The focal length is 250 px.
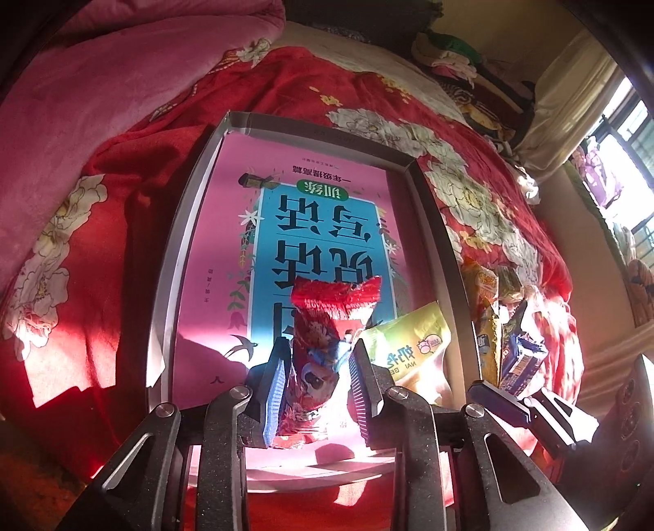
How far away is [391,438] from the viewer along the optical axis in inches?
2.57

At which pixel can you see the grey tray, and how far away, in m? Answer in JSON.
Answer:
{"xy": [180, 229], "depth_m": 0.145}

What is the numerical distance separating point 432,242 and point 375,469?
0.680 feet

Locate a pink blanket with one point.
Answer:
(102, 82)

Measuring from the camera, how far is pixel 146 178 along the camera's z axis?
17.3 centimetres

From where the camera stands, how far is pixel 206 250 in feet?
0.545

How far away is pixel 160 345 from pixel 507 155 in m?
1.810

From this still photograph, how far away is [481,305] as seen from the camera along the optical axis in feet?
0.635

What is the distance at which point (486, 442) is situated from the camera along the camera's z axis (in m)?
0.051

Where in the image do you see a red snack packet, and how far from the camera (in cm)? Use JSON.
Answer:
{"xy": [327, 298], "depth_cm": 7.9}

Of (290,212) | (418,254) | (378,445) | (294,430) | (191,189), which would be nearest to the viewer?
(378,445)

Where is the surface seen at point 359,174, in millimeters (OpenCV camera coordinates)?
(40, -114, 255)

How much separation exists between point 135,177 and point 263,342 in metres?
0.193

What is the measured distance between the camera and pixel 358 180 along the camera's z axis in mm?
250

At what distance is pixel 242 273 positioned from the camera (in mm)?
169

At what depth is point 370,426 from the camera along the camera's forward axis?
0.227ft

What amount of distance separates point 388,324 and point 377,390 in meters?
0.107

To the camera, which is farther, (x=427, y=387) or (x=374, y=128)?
(x=374, y=128)

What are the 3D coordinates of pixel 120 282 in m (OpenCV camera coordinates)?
(-0.143, 0.002, 0.137)

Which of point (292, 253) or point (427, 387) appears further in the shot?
point (292, 253)
